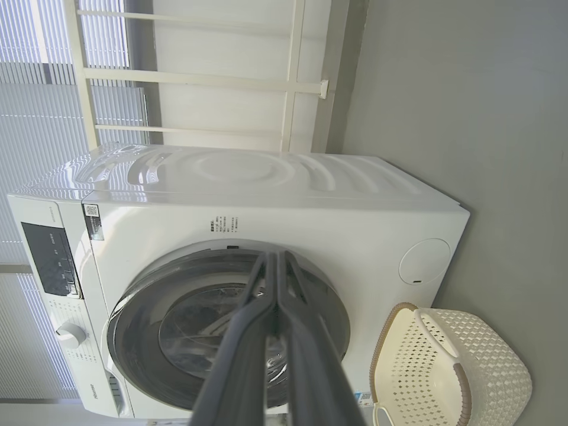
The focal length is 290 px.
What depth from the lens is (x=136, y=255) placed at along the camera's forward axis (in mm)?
400

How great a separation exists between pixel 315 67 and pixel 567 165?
0.952 metres

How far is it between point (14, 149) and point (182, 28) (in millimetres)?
923

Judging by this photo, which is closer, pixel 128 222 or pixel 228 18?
pixel 128 222

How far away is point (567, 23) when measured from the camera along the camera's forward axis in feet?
1.050

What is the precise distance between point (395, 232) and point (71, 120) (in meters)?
1.359

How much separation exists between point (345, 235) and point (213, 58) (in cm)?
93.0

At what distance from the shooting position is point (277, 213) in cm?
40.2

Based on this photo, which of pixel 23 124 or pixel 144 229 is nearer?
pixel 144 229

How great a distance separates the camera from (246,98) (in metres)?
1.126

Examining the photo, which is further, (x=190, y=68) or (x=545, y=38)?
(x=190, y=68)

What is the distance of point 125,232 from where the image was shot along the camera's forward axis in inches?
15.27

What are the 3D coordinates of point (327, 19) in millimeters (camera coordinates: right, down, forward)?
(157, -702, 1060)

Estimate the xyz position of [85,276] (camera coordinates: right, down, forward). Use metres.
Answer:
(-0.295, 0.094, 0.415)

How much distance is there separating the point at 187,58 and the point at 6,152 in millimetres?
931

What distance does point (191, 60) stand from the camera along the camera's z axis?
3.427 ft

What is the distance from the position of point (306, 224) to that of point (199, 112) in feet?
2.925

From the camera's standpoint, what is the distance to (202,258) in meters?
0.386

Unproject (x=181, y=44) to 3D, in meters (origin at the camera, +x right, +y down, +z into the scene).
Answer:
(-0.367, -0.602, 1.013)

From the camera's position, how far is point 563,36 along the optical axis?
32.6cm

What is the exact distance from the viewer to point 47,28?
102.4 cm
